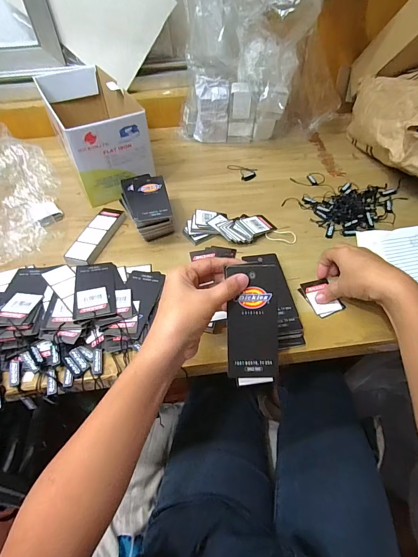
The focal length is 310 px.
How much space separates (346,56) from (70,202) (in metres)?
0.652

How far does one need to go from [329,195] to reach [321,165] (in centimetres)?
10.9

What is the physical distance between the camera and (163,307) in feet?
0.909

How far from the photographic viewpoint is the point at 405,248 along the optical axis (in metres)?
0.431

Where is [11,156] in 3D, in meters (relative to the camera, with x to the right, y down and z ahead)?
(-0.297, -0.183, 0.472)

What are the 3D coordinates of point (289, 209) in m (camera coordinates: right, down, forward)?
(0.135, -0.116, 0.525)

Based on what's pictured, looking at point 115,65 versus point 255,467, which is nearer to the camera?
point 255,467

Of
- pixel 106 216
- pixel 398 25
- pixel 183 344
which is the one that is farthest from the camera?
pixel 398 25

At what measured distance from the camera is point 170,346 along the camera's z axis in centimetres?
25.8

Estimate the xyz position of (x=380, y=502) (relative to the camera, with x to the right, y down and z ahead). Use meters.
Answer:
(0.228, 0.297, 0.416)

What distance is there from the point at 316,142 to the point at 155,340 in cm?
60.5

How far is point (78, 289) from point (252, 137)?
0.492m

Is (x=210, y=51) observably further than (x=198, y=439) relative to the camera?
Yes

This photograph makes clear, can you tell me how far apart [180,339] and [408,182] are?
1.750 ft

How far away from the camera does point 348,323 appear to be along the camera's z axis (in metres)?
0.377

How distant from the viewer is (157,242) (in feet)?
1.593

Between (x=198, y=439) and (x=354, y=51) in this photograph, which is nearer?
(x=198, y=439)

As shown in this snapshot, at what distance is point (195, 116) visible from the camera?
0.670 m

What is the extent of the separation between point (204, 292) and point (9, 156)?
1.319 ft

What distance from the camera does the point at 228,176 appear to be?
0.599 metres

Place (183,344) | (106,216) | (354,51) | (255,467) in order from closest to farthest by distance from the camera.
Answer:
(183,344) < (255,467) < (106,216) < (354,51)

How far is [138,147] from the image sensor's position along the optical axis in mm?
514

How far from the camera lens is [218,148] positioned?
67.8 cm
